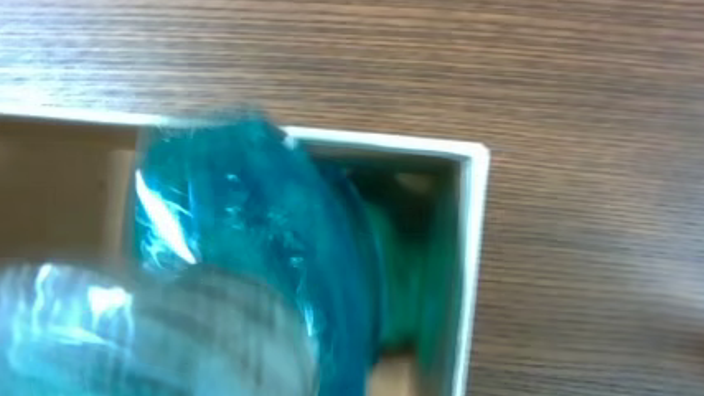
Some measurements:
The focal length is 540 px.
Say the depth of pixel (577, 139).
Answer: 21.3 centimetres
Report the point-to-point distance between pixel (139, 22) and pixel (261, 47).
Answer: 5.2 centimetres
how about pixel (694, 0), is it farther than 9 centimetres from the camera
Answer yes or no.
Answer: yes
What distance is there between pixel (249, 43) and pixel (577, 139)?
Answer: 13.6 centimetres
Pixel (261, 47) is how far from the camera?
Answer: 21.9 centimetres
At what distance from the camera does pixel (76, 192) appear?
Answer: 22.1 centimetres
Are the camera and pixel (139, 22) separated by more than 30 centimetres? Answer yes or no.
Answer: no
